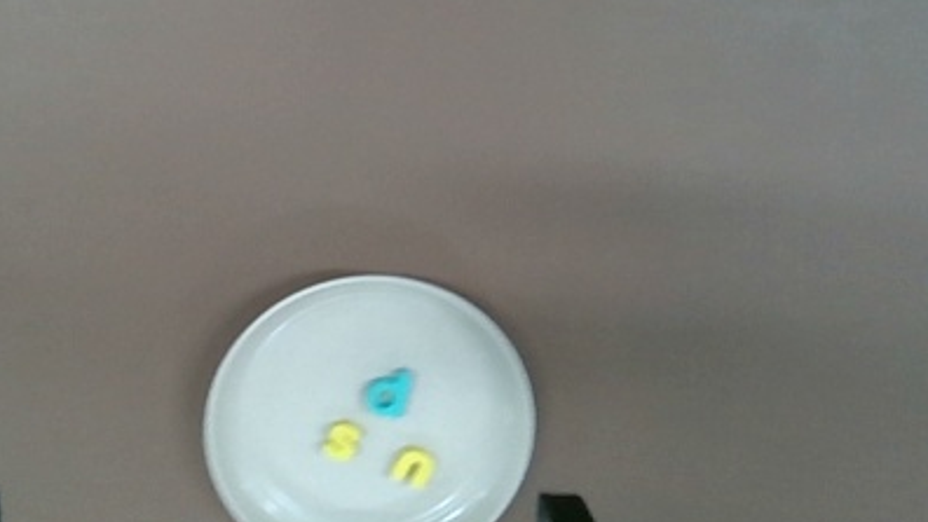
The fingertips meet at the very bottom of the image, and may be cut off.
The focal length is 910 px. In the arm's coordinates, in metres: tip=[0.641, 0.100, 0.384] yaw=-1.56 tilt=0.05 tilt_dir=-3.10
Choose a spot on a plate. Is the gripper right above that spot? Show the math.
Plate: at (369, 408)
Where the gripper would land: (311, 179)
Error right in the picture ≈ 0.034 m
Error up in the picture ≈ -0.143 m
Picture right, in the arm's axes = (cos(yaw), sin(yaw)) = (cos(-1.56), sin(-1.56)) = (0.011, -1.000)
Picture up, in the arm's axes = (-sin(yaw), cos(yaw)) = (1.000, 0.011)
Move = error right × picture right + error up × picture up = 0.034 × (0.011, -1.000) + (-0.143) × (1.000, 0.011) = (-0.143, -0.036) m
New position = tip + move = (0.641, 0.100) + (-0.143, -0.036) = (0.498, 0.064) m
Distance to move = √((-0.143)² + (-0.036)²) = 0.147 m
Lined up (within 0.02 m)? 0.147 ≥ 0.02, so no
